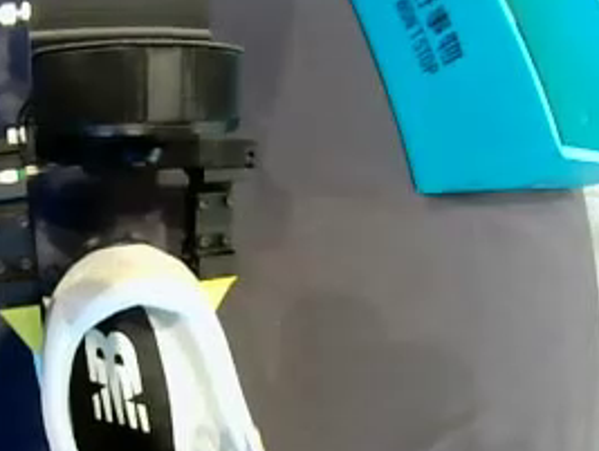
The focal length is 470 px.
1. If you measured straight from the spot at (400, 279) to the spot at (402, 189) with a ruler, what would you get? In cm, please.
7.1
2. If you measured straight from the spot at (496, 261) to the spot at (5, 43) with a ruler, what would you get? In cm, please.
43.2
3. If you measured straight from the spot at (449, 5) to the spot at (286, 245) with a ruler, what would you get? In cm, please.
21.8
